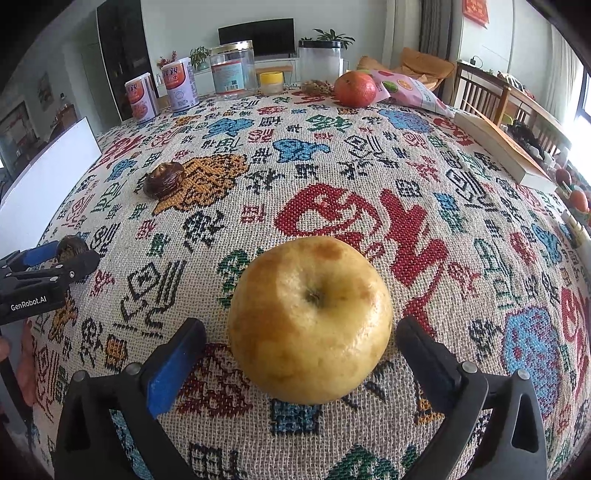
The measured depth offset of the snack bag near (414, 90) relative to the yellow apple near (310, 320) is 237 mm.
